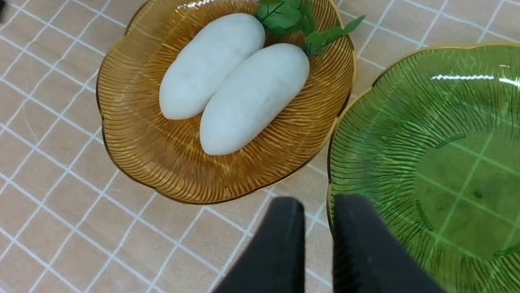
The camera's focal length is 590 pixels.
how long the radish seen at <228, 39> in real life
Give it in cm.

I'd guess 12cm.

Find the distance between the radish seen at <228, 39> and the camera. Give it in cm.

About 52cm from the camera.

